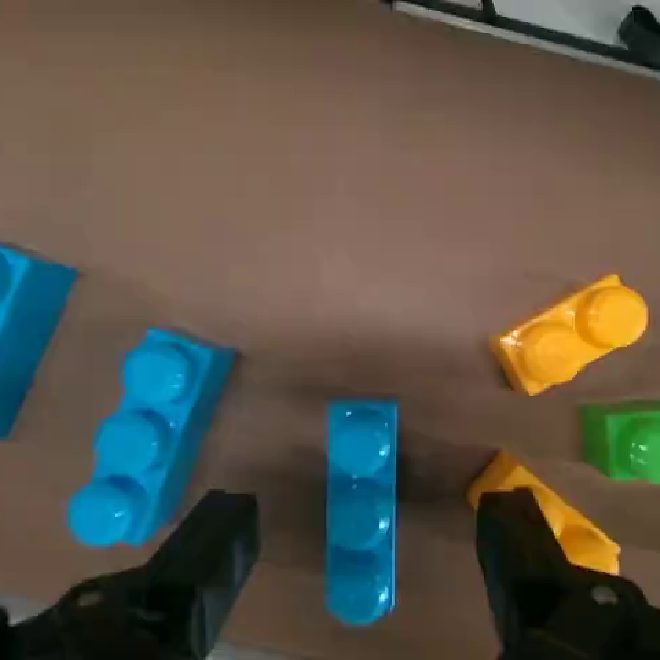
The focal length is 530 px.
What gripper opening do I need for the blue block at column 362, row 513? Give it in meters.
0.03 m or so.
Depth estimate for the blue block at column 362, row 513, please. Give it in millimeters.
Estimated at 216 mm.
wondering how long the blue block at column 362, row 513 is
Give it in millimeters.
I make the blue block at column 362, row 513 about 91 mm.
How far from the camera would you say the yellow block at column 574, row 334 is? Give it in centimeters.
23 cm.
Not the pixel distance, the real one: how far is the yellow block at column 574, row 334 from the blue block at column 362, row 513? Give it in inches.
I'd say 5 in.
